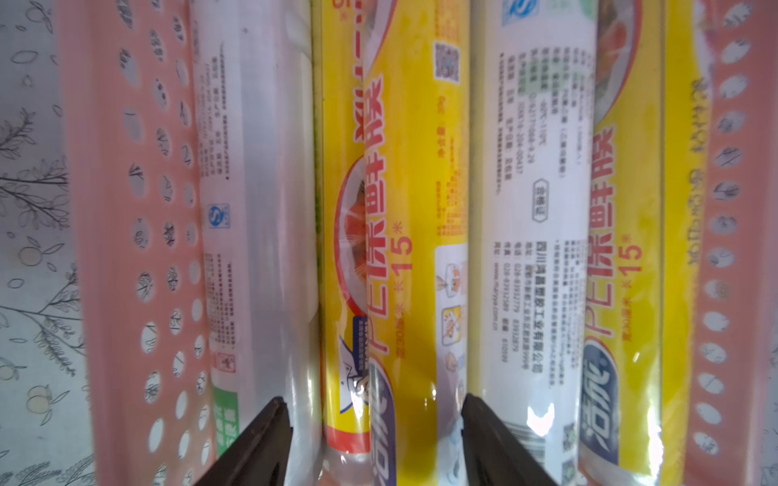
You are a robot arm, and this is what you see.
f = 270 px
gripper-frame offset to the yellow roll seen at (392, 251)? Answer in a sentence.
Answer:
In gripper coordinates, the offset from the fingertips to the yellow roll seen at (392, 251) is 4 mm right, 46 mm up and 21 mm forward.
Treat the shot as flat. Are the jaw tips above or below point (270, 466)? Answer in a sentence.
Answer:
The jaw tips appear above point (270, 466) in the shot.
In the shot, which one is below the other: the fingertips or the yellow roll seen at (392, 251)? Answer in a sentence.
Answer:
In the shot, the fingertips are below the yellow roll seen at (392, 251).
